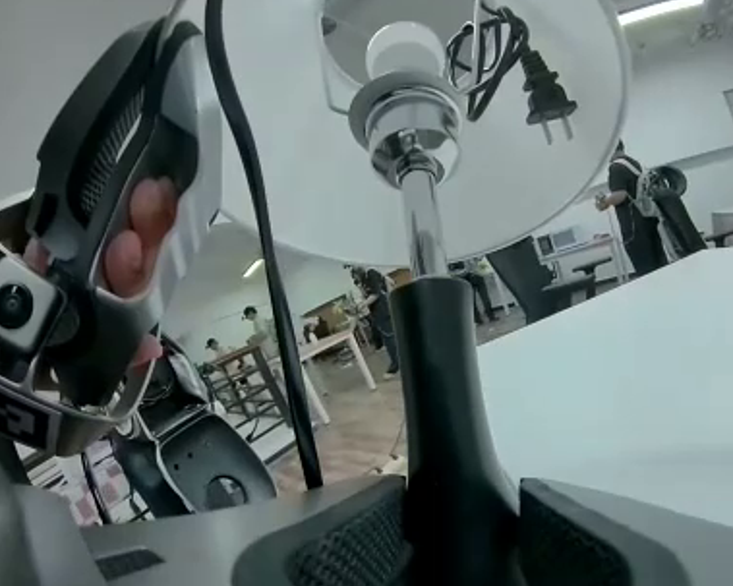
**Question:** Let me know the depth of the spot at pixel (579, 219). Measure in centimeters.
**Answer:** Approx. 340.5 centimeters.

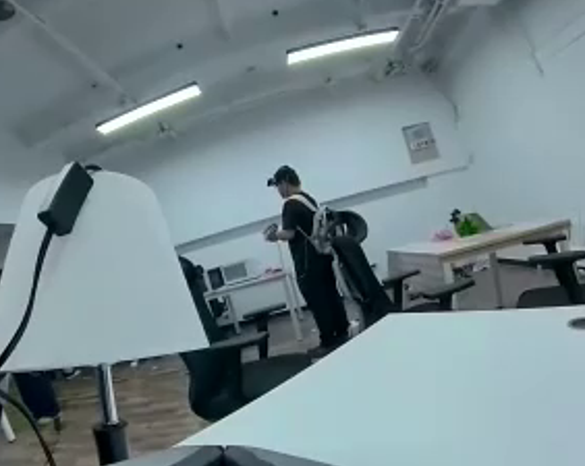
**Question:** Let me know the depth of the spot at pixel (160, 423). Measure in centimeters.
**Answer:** Approx. 188.1 centimeters.

